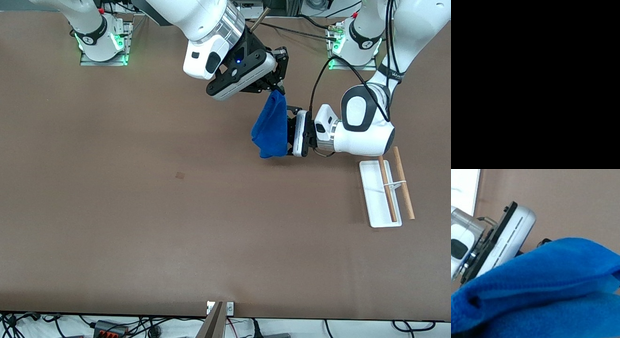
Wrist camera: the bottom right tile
Input: I'd like to know which is nearer the camera: the surface at column 476, row 215 or the surface at column 514, row 264.
Output: the surface at column 514, row 264
Input: The towel at column 548, row 298: more than 40 cm from the lens or not? True or false?
Output: false
Input: does the camera sit more than 8 cm from the surface at column 587, row 288
True or false?
Output: true
Input: Which of these two is further from the camera: the surface at column 480, row 265, the surface at column 615, row 180?
Output: the surface at column 615, row 180
Input: Pick the farther one: the surface at column 592, row 274 or the surface at column 587, row 224.
Output: the surface at column 587, row 224
Input: Work out how far the towel at column 548, row 298 is from the surface at column 587, row 224. (Unit: cm) A rough figure will do.
Output: approx. 47 cm
